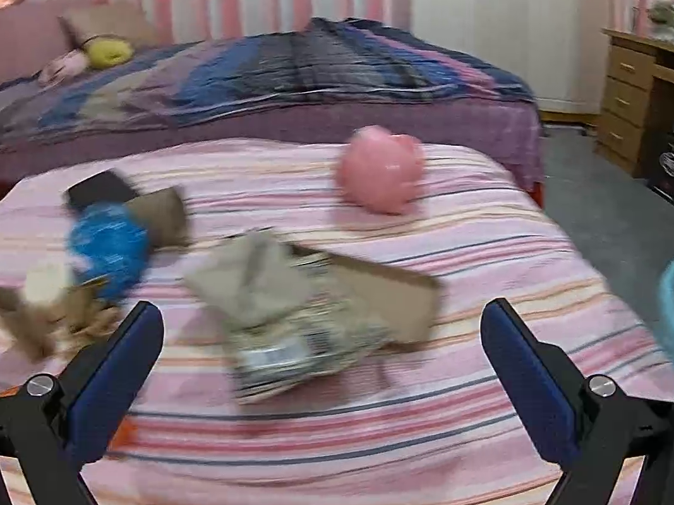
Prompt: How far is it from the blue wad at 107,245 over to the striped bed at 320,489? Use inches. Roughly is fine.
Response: Approx. 10 inches

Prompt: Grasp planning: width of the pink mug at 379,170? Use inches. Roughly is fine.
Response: Approx. 3 inches

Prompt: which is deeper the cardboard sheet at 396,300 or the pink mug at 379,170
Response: The pink mug

